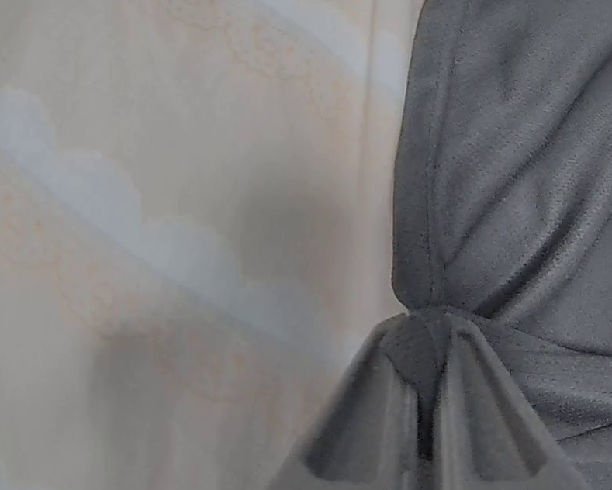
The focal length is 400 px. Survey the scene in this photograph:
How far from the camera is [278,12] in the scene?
11.2cm

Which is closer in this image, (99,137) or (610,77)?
(99,137)

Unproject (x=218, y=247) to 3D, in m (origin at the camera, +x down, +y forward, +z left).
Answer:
(0.001, 0.106, 0.022)

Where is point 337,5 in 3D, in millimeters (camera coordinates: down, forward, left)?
(-75, 115, -7)

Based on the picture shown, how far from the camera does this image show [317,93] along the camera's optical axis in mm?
112

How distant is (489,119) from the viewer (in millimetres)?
117

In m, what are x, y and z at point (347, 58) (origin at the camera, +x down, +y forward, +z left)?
(-0.056, 0.114, -0.011)

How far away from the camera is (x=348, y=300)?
11.0 centimetres

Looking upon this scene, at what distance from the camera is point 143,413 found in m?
0.101

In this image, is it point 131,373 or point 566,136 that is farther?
point 566,136

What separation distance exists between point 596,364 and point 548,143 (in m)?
0.078

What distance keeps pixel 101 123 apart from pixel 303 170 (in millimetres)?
55

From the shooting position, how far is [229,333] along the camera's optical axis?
0.105m

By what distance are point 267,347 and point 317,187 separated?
4.3 centimetres

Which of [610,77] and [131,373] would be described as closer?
[131,373]

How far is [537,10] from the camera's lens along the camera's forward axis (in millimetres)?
122

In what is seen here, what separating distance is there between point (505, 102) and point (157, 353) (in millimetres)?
126

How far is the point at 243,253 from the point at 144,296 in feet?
0.087

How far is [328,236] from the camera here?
11.1 centimetres

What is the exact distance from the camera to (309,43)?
113 mm

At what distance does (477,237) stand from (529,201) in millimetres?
24
